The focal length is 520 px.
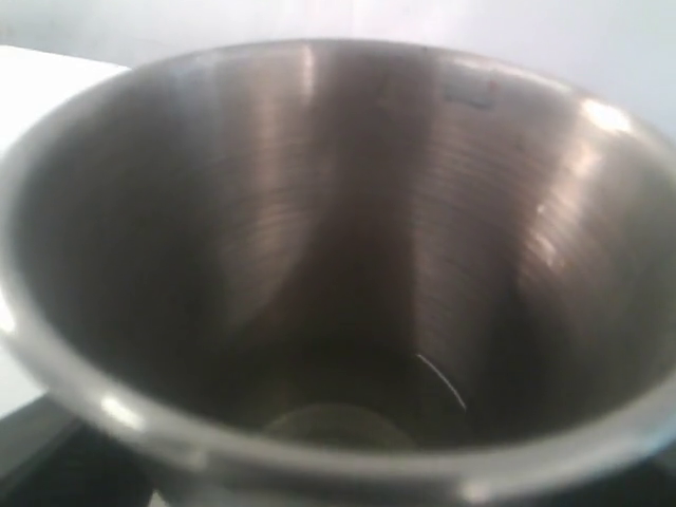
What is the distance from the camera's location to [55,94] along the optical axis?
1.136 feet

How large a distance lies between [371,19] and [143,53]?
202 mm

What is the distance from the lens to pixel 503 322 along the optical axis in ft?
0.359

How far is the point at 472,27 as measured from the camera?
0.359 metres

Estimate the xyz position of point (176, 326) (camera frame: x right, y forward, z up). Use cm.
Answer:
(-3.3, 10.7, -2.0)

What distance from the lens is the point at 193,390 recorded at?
10.9 cm

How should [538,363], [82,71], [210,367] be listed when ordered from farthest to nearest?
[82,71]
[210,367]
[538,363]

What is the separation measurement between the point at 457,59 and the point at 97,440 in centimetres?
8.7

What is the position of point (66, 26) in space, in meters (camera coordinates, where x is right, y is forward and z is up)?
(-0.232, 0.451, 0.174)

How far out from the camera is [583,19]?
0.335 m

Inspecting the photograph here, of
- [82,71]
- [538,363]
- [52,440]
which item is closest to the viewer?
[52,440]

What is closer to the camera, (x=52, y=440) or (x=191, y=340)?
(x=52, y=440)

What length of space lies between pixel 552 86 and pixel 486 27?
295 millimetres

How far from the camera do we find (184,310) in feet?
0.364

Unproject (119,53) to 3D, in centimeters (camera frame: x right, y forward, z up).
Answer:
(-18.6, 45.1, 15.2)

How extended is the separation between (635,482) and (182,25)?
43.7 centimetres

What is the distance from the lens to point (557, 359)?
0.093 metres

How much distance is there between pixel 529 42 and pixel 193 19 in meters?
0.254

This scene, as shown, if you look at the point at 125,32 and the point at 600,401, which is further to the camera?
the point at 125,32

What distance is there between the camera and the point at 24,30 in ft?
1.525

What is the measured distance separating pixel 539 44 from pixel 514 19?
2.4 centimetres

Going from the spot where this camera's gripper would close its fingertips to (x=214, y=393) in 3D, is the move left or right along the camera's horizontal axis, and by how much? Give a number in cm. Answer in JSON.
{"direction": "left", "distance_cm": 3.1}

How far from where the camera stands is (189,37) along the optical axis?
1.394 ft

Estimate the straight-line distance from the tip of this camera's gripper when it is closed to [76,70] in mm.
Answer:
352

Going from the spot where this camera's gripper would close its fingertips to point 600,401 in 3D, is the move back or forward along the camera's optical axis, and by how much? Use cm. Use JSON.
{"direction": "back", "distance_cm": 4.3}

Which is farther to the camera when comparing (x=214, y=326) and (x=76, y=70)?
(x=76, y=70)

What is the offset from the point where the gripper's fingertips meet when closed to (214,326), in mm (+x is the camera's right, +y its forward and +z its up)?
(-30, 3, 11)
